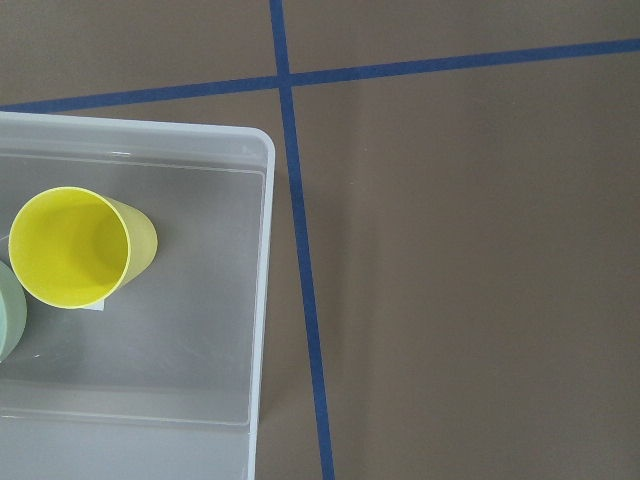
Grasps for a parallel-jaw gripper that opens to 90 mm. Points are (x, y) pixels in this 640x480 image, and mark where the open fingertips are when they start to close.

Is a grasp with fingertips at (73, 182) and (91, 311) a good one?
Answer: Yes

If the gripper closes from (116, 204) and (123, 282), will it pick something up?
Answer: No

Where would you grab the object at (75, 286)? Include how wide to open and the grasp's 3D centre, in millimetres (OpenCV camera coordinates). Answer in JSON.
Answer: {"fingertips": [[80, 180], [98, 311]], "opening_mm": 90, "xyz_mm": [-158, 2, 317]}

